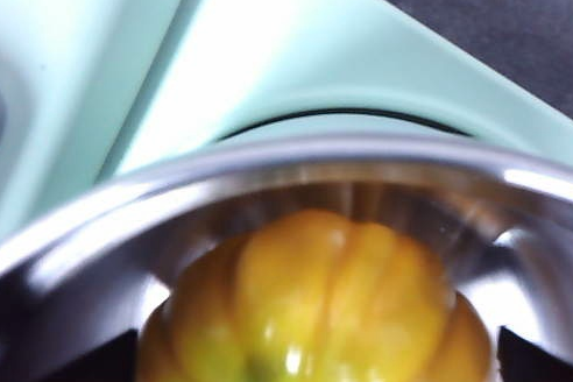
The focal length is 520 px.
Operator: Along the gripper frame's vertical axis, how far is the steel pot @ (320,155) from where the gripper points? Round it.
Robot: Shift 0.04 m up.
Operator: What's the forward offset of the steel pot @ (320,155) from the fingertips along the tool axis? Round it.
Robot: Something like 0.03 m.
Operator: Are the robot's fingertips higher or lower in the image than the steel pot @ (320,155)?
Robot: In the image, the robot's fingertips appear lower than the steel pot @ (320,155).
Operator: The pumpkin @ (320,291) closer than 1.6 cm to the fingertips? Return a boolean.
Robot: false
